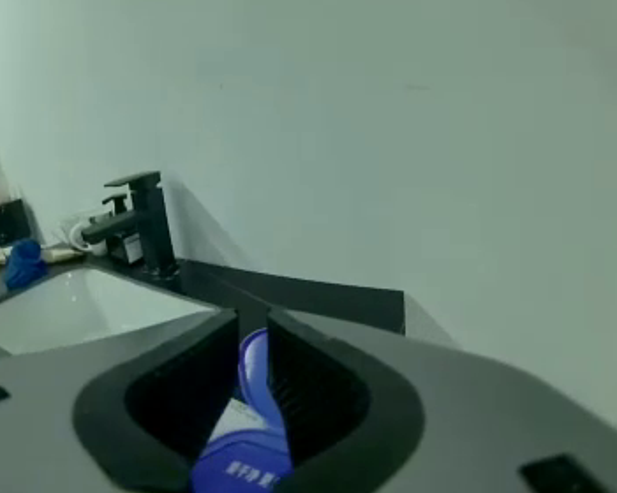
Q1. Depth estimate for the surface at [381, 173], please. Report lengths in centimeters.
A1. 33 centimeters

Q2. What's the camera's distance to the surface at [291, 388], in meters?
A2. 0.10 meters

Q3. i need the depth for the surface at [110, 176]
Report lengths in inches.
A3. 18 inches

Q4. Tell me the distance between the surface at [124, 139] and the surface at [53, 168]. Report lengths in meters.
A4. 0.36 meters

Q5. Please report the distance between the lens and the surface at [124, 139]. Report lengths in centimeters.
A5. 41 centimeters

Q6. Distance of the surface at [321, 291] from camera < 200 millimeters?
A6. nope

